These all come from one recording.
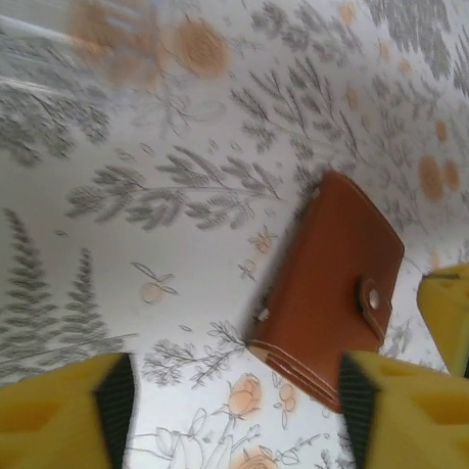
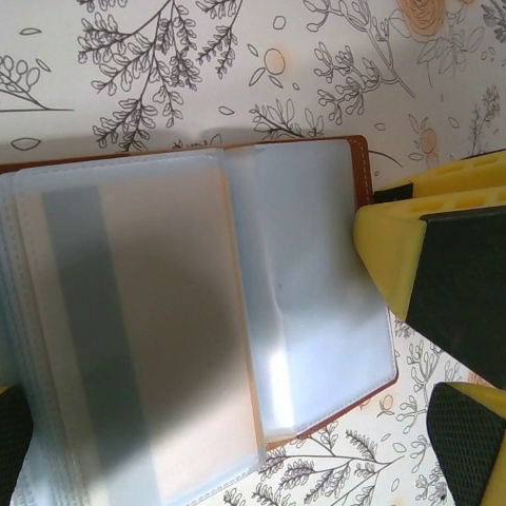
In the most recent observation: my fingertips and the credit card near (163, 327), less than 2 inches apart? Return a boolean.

True

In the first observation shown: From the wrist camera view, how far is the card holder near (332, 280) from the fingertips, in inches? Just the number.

4.6

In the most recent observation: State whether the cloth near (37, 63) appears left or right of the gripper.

left

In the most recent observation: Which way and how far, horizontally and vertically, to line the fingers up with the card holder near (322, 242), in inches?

right 1.3 and up 0.5

